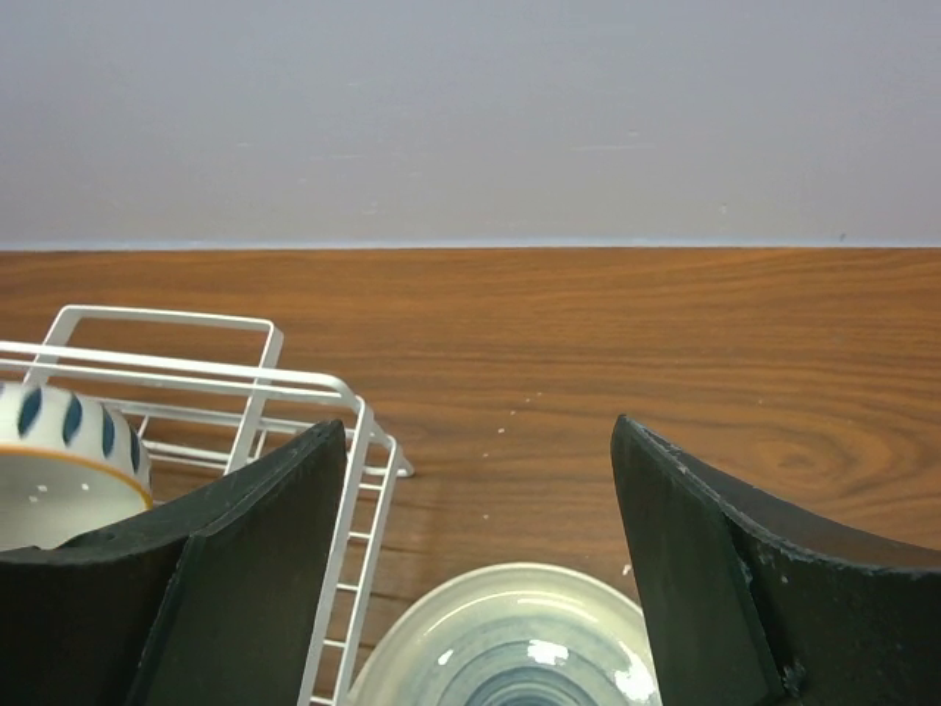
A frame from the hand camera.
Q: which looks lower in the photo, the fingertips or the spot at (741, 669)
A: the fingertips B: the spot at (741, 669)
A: B: the spot at (741, 669)
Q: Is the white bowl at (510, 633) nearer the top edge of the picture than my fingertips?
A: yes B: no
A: B: no
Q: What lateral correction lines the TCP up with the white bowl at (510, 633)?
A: Right: 1.7cm
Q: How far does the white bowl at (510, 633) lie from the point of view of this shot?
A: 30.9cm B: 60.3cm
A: A: 30.9cm
